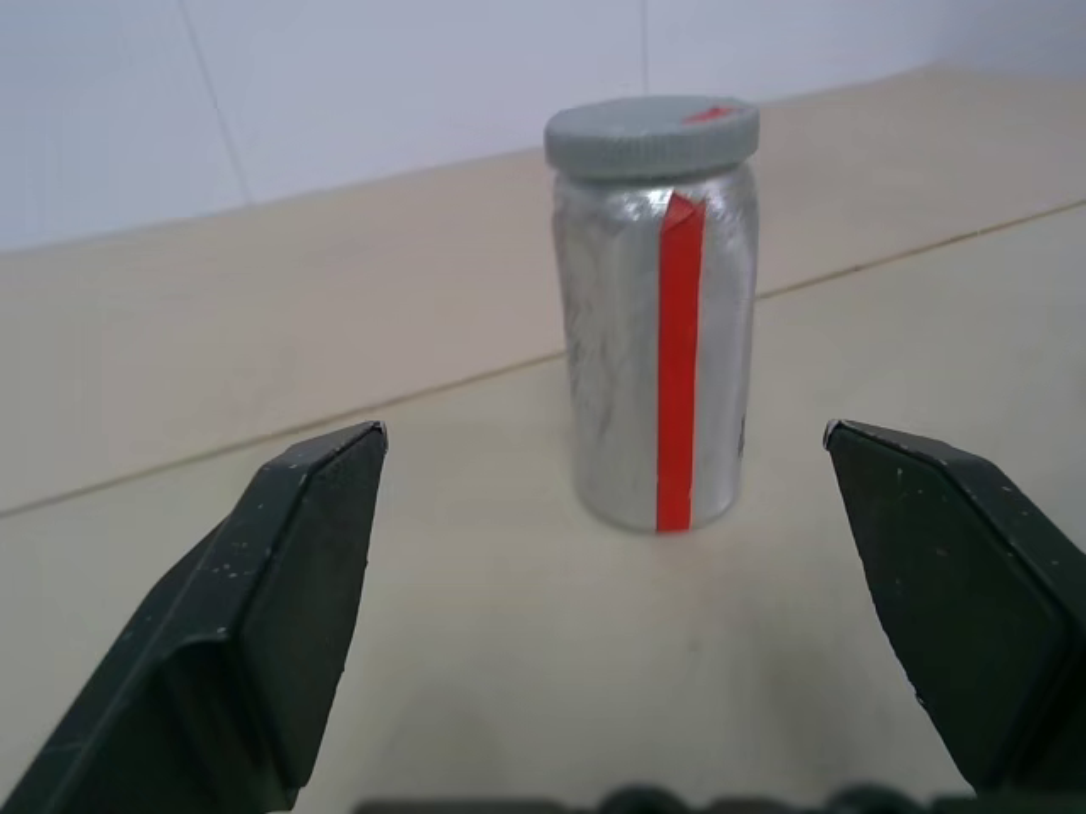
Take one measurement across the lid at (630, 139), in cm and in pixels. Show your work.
True size ~ 4.7 cm
Opposite edges: (543, 139), (757, 139)
Size in pixels = 757 - 543 = 214 px
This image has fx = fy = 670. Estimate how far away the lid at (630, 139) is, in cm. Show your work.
Distance from the camera = focal length * true size / size in pixels = 670 * 4.7 / 214 = 14.7 cm
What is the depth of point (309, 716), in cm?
7.0
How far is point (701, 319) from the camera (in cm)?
15.8
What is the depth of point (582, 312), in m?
0.16
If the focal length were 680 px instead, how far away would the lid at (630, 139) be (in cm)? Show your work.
Distance from the camera = focal length * true size / size in pixels = 680 * 4.7 / 214 = 14.9 cm
